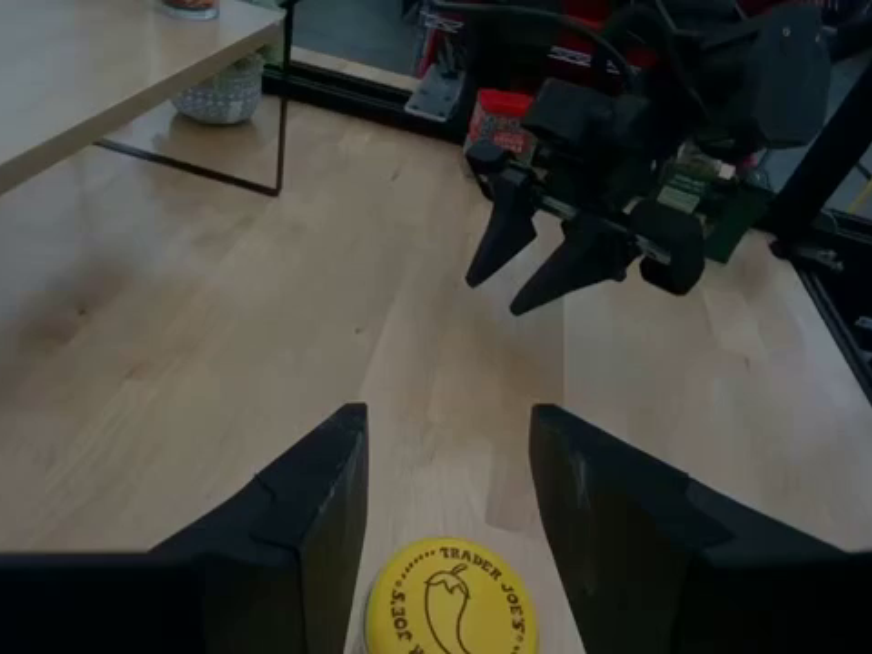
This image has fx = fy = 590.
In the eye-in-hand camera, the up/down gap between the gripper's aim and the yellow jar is 2.8 inches down.
